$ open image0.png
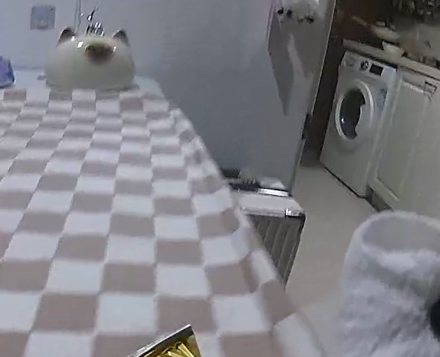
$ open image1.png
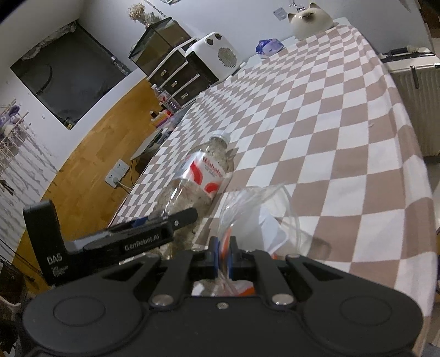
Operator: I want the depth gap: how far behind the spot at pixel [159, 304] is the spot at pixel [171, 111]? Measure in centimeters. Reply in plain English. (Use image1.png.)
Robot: The depth of the spot at pixel [171, 111] exceeds that of the spot at pixel [159, 304] by 107 cm.
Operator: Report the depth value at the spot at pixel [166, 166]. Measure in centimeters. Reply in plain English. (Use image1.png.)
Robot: The distance from the camera to the spot at pixel [166, 166] comes out to 57 cm.
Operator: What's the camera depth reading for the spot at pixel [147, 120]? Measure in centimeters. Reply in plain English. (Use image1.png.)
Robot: The spot at pixel [147, 120] has a depth from the camera of 128 cm.
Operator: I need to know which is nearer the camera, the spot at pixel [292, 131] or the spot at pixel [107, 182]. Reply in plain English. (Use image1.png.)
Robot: Of the spot at pixel [292, 131] and the spot at pixel [107, 182], the shallower in depth is the spot at pixel [292, 131].
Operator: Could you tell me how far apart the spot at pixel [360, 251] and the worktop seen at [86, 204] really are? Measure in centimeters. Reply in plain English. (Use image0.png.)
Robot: The distance of the spot at pixel [360, 251] from the worktop seen at [86, 204] is about 28 cm.
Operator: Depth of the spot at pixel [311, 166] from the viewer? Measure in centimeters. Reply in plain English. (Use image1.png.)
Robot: The range from the camera to the spot at pixel [311, 166] is 21 cm.
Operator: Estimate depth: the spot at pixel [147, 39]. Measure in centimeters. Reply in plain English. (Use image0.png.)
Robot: From the lens, the spot at pixel [147, 39] is about 108 cm away.
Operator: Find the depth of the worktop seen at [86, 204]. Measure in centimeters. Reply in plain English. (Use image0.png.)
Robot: The worktop seen at [86, 204] is at a depth of 42 cm.
